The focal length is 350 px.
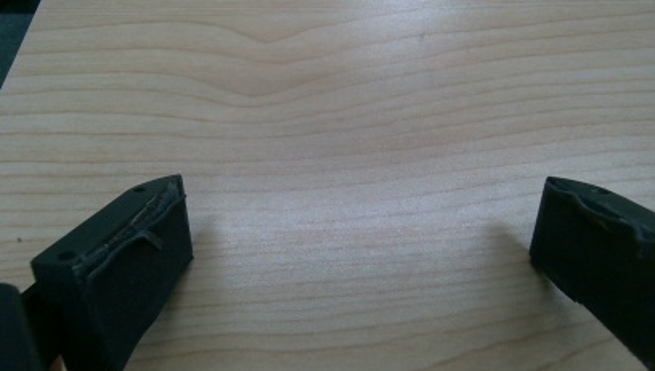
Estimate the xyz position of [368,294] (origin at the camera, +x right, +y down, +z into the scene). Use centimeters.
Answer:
(1.4, 3.7, 11.7)

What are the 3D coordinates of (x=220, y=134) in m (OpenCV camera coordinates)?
(-0.044, -0.021, 0.143)

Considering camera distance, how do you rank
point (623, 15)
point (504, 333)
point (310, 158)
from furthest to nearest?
1. point (623, 15)
2. point (310, 158)
3. point (504, 333)

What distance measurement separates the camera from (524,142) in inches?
5.55

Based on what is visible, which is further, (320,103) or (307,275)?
(320,103)

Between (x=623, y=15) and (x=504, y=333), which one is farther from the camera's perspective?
(x=623, y=15)

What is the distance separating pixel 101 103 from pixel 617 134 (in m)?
0.218

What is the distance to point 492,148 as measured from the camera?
14.0 cm

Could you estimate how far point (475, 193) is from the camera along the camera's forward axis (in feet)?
0.432

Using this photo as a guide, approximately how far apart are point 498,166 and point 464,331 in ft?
0.210

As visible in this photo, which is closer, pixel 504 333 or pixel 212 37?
pixel 504 333

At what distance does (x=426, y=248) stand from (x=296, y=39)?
4.39 inches

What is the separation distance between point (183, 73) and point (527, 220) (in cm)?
15.5

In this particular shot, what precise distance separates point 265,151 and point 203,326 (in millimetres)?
67

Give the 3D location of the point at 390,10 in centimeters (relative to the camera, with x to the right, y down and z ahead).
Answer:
(3.1, -8.7, 17.1)

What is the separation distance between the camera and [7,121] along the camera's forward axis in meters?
0.147

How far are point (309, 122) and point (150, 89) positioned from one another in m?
0.073

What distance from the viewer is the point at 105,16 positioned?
0.565 feet

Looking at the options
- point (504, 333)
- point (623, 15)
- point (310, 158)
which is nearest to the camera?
point (504, 333)

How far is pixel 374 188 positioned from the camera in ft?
0.435

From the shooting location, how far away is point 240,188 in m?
0.133

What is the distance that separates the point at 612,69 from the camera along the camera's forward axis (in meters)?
0.156

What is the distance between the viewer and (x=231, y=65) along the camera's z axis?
158 mm
